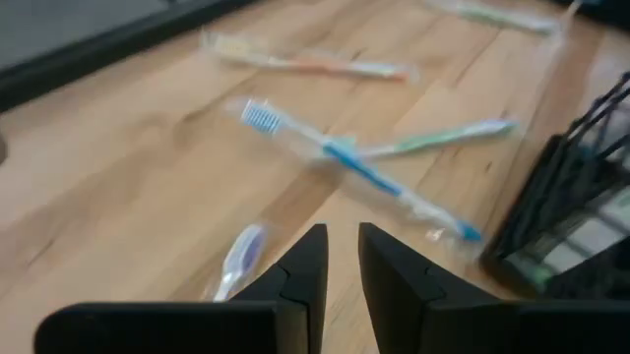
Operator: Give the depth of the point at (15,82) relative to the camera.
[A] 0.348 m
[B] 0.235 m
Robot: [B]
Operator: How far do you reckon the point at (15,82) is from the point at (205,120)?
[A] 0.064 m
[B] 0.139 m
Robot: [B]
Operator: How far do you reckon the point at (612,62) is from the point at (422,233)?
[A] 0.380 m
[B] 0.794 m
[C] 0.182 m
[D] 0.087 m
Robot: [A]
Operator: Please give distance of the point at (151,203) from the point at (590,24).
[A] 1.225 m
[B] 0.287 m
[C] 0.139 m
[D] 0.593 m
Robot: [D]
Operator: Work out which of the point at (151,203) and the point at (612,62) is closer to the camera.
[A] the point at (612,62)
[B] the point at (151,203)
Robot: [B]
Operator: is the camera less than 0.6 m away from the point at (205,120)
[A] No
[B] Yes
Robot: [B]
